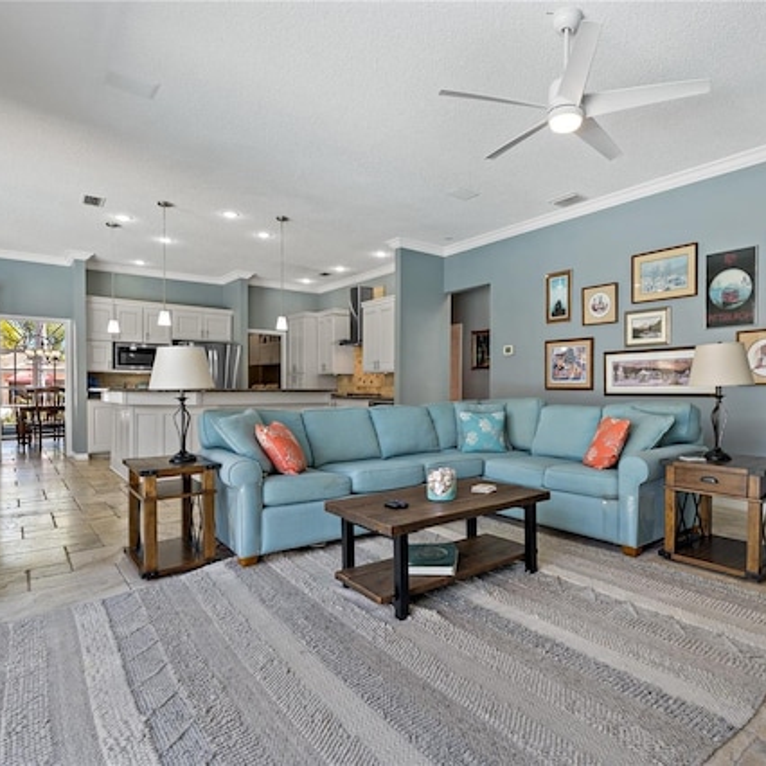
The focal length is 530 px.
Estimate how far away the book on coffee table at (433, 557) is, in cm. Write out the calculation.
Endpoints: (407, 559), (459, 559)
Actual size ≈ 26.3 cm
Size in pixels = 459 − 407 = 52 px
Distance from the camera = focal length × actual size / size in pixels = 530 × 26.3 / 52 = 268.1 cm
